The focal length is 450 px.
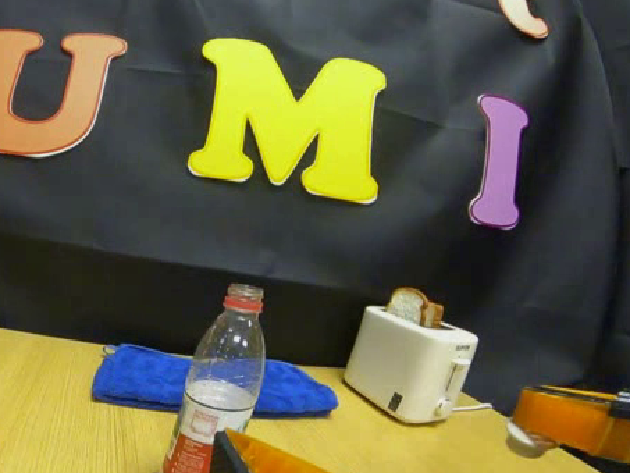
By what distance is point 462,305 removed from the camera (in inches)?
35.34

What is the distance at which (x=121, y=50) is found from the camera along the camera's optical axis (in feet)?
2.030

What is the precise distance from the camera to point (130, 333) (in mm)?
626

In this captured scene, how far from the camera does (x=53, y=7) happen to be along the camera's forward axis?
58.3 cm

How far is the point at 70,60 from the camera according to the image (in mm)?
592

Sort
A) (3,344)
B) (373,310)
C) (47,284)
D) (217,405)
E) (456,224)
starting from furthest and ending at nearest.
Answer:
(456,224) → (373,310) → (47,284) → (3,344) → (217,405)

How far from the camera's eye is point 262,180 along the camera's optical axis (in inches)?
27.58

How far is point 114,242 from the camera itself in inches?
23.71

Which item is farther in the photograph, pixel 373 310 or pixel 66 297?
pixel 373 310

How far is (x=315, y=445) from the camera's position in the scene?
461 millimetres

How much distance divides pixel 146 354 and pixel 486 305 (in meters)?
0.699

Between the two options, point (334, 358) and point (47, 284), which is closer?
point (47, 284)

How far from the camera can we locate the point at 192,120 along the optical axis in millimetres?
657

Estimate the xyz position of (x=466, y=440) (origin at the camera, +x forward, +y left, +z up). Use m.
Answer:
(0.577, -0.260, -0.315)

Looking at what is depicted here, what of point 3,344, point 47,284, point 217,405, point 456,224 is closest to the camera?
point 217,405

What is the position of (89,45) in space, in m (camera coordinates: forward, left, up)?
(0.599, 0.330, 0.368)

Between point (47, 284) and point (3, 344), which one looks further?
point (47, 284)

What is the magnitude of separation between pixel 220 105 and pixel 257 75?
0.305 feet

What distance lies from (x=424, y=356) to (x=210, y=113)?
514 mm

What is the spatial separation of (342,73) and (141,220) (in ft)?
1.540

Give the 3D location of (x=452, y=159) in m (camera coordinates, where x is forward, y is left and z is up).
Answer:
(0.862, -0.290, 0.169)

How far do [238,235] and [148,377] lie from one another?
0.946 feet

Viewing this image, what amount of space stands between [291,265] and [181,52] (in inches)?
16.91
